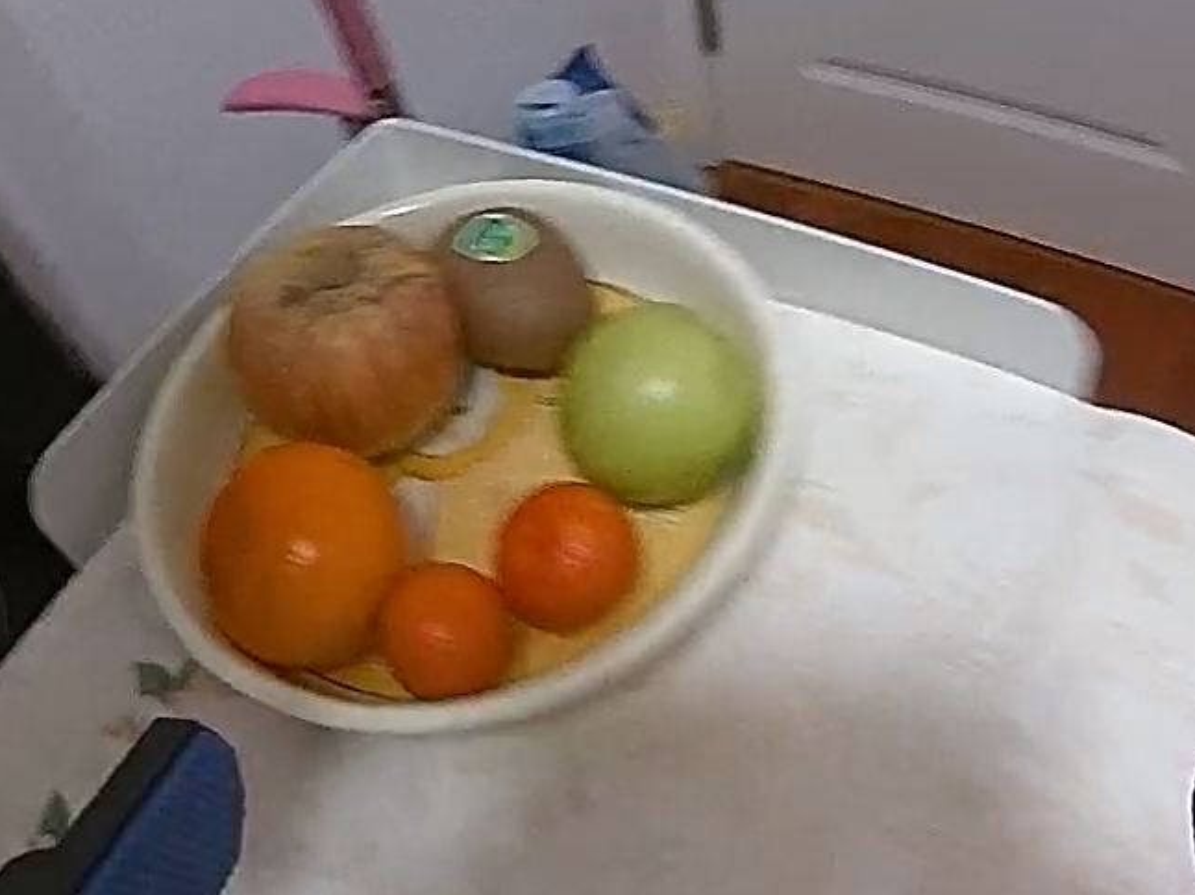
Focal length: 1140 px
Prompt: If the tangerine at (x=298, y=533) and the green apple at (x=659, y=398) swapped places, on which side of the tangerine at (x=298, y=533) would the green apple then be in the image, right or left?
Response: left

Prompt: A point one quarter of the way from the tangerine at (x=298, y=533) toward the green apple lies on which side of the tangerine at (x=298, y=533), right or left?
Response: right

